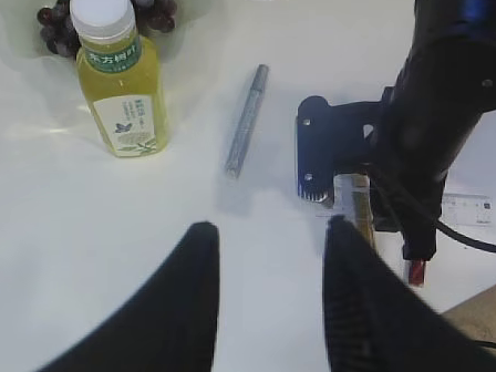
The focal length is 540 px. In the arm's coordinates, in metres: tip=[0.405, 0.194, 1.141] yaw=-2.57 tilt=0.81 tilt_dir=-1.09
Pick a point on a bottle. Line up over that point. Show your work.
Bottle: at (119, 79)
Going straight down, the gripper lands at: (224, 344)
Error right in the picture ≈ -0.089 m
Error up in the picture ≈ 0.175 m
Picture right, in the arm's axes = (cos(yaw), sin(yaw)) = (cos(-2.57), sin(-2.57)) = (-0.841, -0.541)
Picture up, in the arm's axes = (-sin(yaw), cos(yaw)) = (0.541, -0.841)
Move = error right · picture right + error up · picture up = -0.089 · (-0.841, -0.541) + 0.175 · (0.541, -0.841) = (0.170, -0.099) m
Target = tip + move = (0.405, 0.194) + (0.170, -0.099) = (0.575, 0.095) m
Distance to move = √(0.170² + (-0.099)²) = 0.197 m
Lined up to begin with (within 0.02 m)? 0.197 ≥ 0.02, so no
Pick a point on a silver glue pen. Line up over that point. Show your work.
Silver glue pen: at (246, 121)
Going straight down, the gripper lands at: (224, 344)
Error right in the picture ≈ 0.014 m
Error up in the picture ≈ 0.205 m
Picture right, in the arm's axes = (cos(yaw), sin(yaw)) = (cos(-2.57), sin(-2.57)) = (-0.841, -0.541)
Picture up, in the arm's axes = (-sin(yaw), cos(yaw)) = (0.541, -0.841)
Move = error right · picture right + error up · picture up = 0.014 · (-0.841, -0.541) + 0.205 · (0.541, -0.841) = (0.099, -0.180) m
Target = tip + move = (0.405, 0.194) + (0.099, -0.180) = (0.504, 0.014) m
Distance to move = √(0.099² + (-0.180)²) = 0.205 m
Lined up to begin with (within 0.02 m)? 0.205 ≥ 0.02, so no
